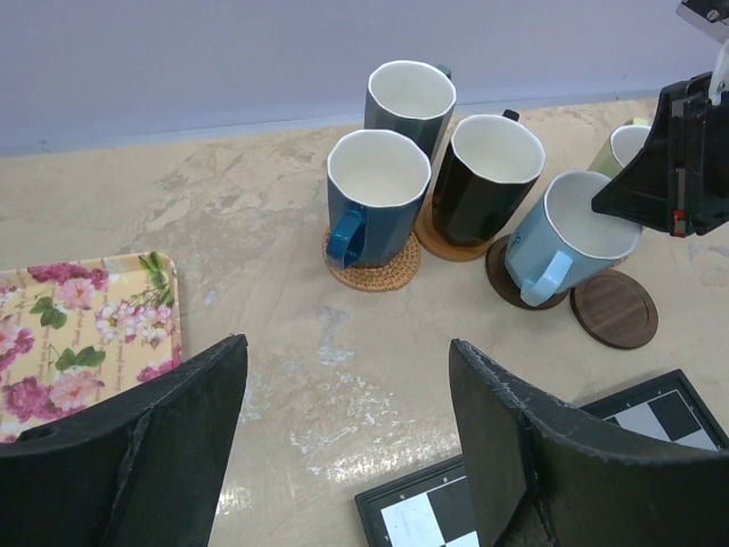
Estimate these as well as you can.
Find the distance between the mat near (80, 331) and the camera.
37.4 centimetres, roughly.
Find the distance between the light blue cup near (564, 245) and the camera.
34.0 centimetres, roughly.
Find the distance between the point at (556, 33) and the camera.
55.3 centimetres, roughly.
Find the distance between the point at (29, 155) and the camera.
46.8 centimetres, roughly.
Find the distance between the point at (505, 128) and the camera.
40.0 centimetres, roughly.
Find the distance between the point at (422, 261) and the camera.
45.5 centimetres, roughly.
